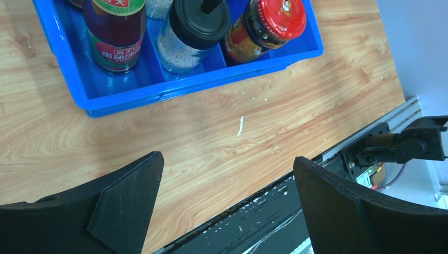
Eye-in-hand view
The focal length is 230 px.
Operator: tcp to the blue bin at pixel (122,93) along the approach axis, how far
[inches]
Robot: about 3.2 in
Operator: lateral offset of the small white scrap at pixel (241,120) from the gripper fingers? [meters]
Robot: 0.020 m to the right
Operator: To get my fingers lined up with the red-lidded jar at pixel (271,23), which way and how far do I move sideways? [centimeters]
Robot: 4.3 cm to the right
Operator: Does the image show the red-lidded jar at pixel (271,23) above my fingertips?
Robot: yes
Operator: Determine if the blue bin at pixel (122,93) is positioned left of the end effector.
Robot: yes
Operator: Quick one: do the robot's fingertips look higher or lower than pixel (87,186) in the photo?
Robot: higher
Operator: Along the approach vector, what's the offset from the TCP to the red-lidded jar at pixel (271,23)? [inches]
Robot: about 6.2 in
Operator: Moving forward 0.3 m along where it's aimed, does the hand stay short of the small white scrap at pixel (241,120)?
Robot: no
